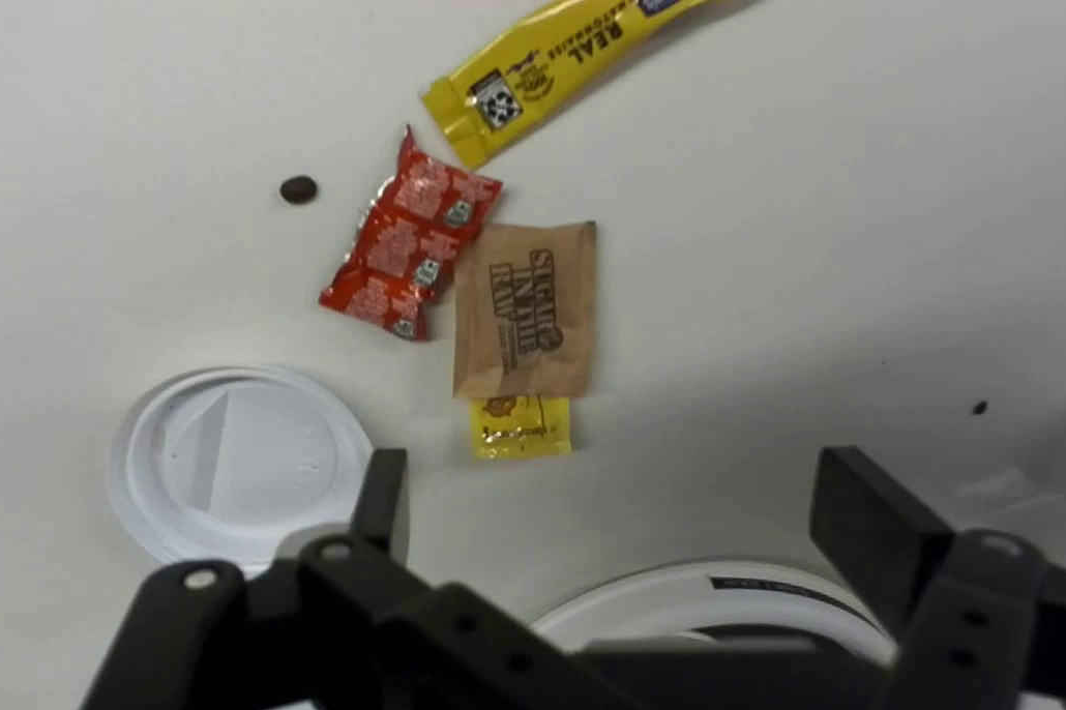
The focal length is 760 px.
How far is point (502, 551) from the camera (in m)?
0.318
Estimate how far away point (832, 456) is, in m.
0.151
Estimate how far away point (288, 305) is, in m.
0.262
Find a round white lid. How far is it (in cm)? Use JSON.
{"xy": [261, 455], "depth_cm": 28.2}
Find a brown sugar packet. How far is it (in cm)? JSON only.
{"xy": [527, 309], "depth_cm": 25.9}
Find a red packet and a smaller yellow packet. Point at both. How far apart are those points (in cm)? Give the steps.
Red packet: at (415, 243), depth ≈ 24.7 cm
Smaller yellow packet: at (523, 426), depth ≈ 28.0 cm
Offset across the image ≈ 7.2 cm
Depth offset = 28.0 − 24.7 = 3.3 cm
Distance = √(offset across the image² + depth offset²) = √(7.2² + 3.3²) = 7.9 cm
